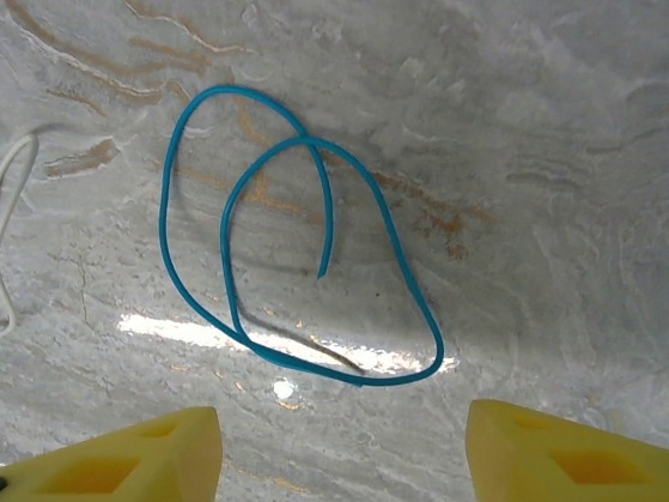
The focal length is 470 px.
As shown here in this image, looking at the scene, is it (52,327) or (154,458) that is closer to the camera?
(154,458)

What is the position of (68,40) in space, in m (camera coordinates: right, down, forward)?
(-0.071, -0.056, 0.124)

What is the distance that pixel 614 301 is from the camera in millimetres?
116

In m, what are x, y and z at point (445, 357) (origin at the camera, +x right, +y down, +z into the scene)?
(0.030, 0.029, 0.127)

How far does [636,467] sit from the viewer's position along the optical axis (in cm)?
6.5

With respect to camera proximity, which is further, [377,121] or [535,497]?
[377,121]

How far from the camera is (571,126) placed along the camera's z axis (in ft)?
0.357

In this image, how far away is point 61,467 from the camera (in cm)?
6.9

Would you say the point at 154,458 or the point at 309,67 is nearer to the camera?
the point at 154,458

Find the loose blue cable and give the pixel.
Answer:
[241, 91]

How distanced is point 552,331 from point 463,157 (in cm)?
5.1

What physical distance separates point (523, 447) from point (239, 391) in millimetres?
90

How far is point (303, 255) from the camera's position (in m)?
0.127

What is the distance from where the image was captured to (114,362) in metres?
0.145

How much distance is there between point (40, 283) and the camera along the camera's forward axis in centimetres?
14.3

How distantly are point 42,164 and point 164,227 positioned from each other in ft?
0.132

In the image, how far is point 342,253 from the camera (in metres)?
0.125

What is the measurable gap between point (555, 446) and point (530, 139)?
70mm
